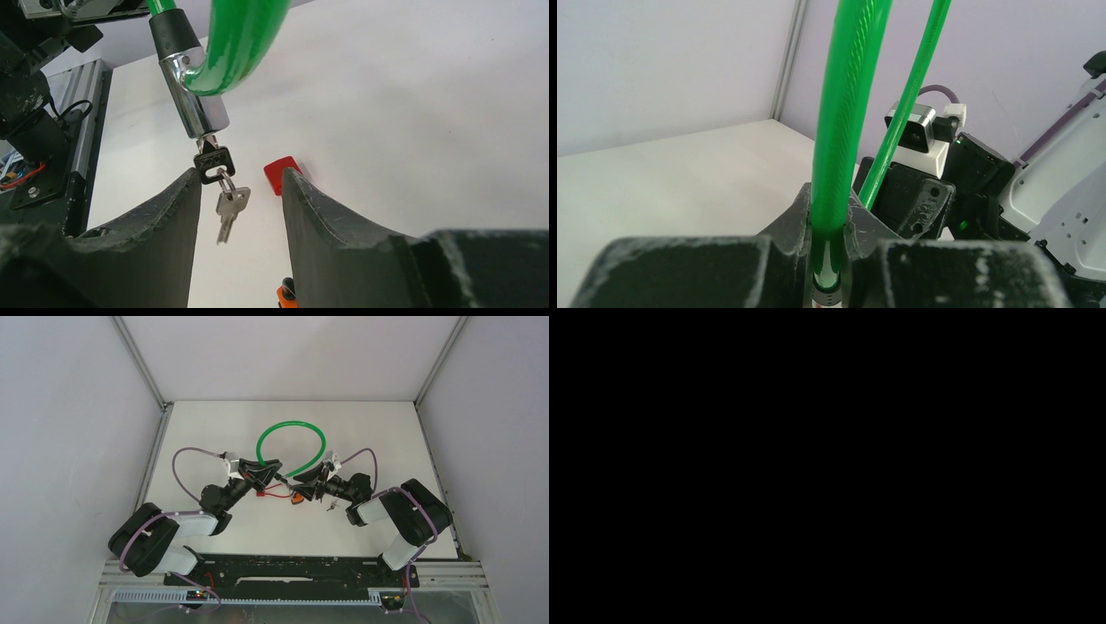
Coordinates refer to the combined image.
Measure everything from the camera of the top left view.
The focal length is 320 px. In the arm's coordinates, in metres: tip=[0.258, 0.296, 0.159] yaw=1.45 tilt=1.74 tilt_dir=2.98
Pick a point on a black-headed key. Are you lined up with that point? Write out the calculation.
Black-headed key: pixel (214, 162)
Going straight down, the gripper lands at: (240, 172)
Offset right in the picture ~ -0.010 m
Offset up in the picture ~ 0.003 m
Picture right, in the arm's axes = (cos(yaw), sin(yaw)) = (cos(1.45), sin(1.45)) = (0.121, 0.993)
Picture up, in the arm's axes = (-sin(yaw), cos(yaw)) = (-0.993, 0.121)
Move = offset right * picture right + offset up * picture up = -0.010 * (0.121, 0.993) + 0.003 * (-0.993, 0.121) = (-0.004, -0.010) m
New position = tip + move = (0.258, 0.296) + (-0.004, -0.010) = (0.254, 0.286) m
Length of the move = sqrt((-0.004)**2 + (-0.010)**2) = 0.011 m
Lined up (within 0.02 m)? 0.011 < 0.02, so yes
